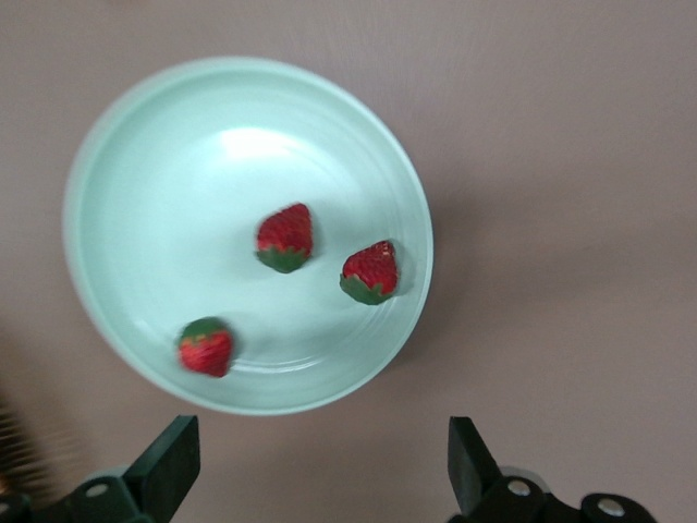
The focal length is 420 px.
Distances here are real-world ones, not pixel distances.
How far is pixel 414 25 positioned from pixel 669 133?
0.154 meters

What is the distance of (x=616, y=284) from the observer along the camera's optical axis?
25.6cm

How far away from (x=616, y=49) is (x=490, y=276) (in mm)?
138

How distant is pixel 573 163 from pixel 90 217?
272 millimetres

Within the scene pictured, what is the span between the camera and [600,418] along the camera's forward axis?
281 mm

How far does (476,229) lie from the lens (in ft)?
0.816

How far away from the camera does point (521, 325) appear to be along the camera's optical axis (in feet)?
0.867

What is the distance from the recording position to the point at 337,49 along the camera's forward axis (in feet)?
0.737

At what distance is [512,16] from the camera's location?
0.219 meters

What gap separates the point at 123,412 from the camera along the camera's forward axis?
28.7 cm

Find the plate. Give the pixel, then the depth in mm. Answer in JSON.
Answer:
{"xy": [185, 185], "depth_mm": 239}

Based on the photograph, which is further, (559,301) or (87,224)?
(559,301)

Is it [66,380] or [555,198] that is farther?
[66,380]

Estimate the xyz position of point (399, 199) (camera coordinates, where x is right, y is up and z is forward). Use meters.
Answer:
(0.026, 0.036, 0.231)

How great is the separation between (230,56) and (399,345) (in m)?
0.185

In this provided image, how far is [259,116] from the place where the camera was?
22.7cm

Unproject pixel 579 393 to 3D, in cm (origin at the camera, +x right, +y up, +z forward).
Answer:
(15.0, -8.4, 27.6)

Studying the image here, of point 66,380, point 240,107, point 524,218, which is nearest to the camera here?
point 240,107
